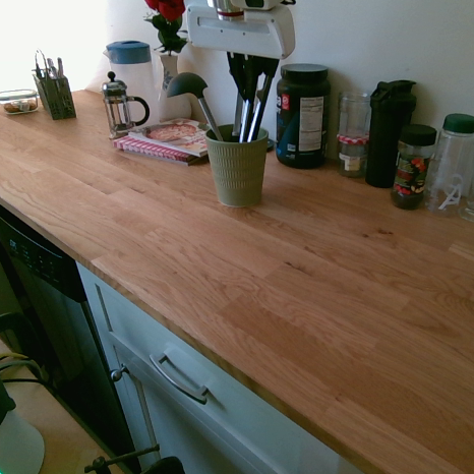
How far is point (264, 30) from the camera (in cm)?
64.2
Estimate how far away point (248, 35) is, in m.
0.660
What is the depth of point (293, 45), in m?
0.662
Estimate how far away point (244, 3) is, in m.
0.609
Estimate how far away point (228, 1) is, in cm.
61.3
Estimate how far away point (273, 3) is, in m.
0.599
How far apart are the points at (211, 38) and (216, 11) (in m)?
0.049
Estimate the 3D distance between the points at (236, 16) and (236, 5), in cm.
2.7
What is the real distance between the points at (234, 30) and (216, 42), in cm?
4.9
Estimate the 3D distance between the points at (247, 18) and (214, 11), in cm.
6.6
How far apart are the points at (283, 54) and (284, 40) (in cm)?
2.3
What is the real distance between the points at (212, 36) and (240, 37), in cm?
6.0
